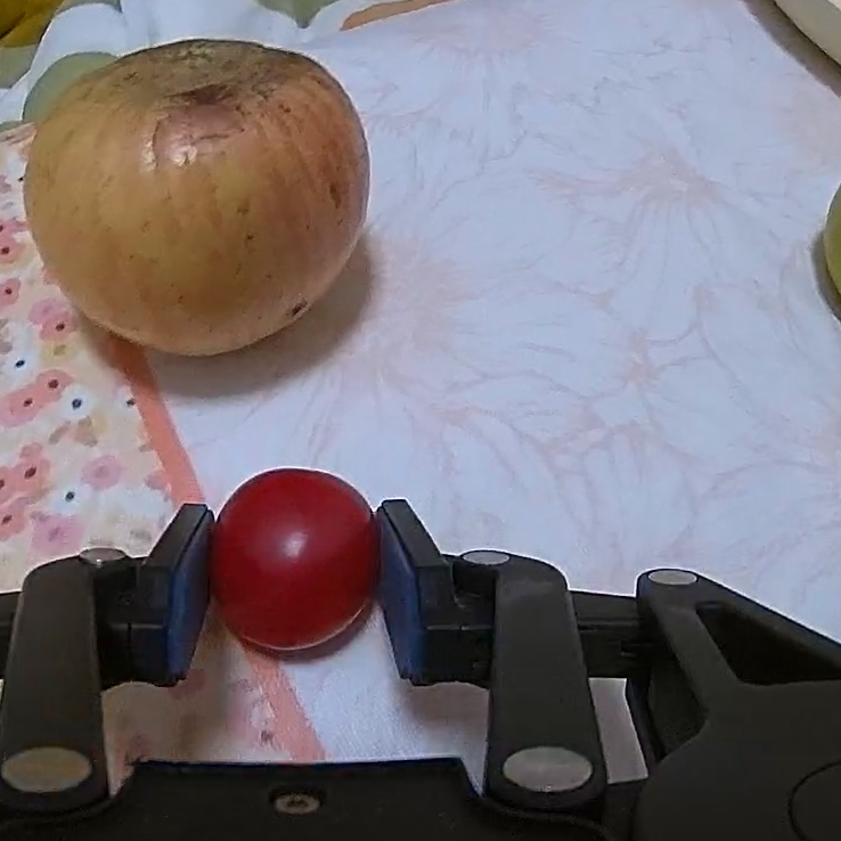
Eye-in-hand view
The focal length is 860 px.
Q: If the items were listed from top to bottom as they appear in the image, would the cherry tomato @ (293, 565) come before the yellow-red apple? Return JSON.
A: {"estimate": "no"}
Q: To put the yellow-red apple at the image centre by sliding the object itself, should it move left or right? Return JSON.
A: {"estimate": "right"}
